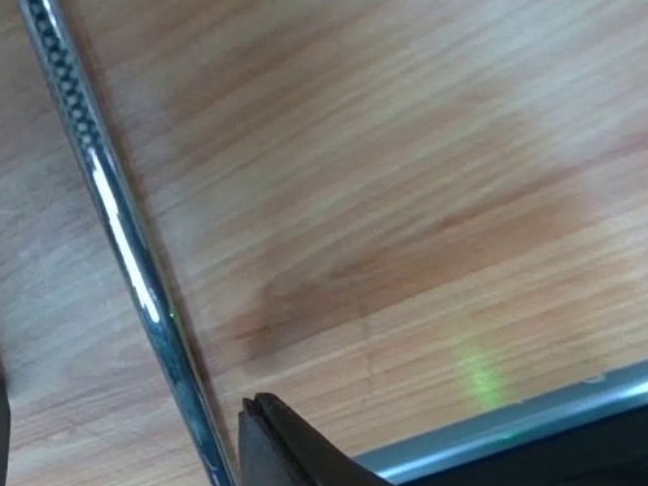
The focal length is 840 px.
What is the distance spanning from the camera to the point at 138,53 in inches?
3.62

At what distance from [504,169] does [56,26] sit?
6.7cm

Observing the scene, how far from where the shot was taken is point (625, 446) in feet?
0.666

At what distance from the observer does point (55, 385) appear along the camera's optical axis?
0.144m

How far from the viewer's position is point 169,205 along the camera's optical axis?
113 millimetres

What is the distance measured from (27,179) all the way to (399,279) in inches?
2.55

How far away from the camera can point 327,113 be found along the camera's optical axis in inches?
4.23

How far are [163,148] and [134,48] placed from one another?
16 mm

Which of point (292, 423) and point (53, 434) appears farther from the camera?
point (53, 434)

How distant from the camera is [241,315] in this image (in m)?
0.140

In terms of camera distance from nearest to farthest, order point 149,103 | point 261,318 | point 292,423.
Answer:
point 149,103 → point 292,423 → point 261,318

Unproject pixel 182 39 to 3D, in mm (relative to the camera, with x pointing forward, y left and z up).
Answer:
(92, 16, 22)

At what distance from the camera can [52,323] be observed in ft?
0.420

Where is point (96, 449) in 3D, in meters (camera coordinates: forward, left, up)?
(0.168, 0.047, -0.043)

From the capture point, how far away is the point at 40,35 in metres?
0.086

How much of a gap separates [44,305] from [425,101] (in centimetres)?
6.2

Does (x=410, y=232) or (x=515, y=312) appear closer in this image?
(x=410, y=232)

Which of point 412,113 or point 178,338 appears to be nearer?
point 412,113

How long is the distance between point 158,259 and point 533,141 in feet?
0.176

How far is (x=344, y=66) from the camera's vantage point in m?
0.102

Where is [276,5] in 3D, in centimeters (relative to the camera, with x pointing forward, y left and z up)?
(9.2, 0.5, 2.5)

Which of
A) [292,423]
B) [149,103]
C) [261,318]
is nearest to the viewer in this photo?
[149,103]

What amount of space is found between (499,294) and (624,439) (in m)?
0.071
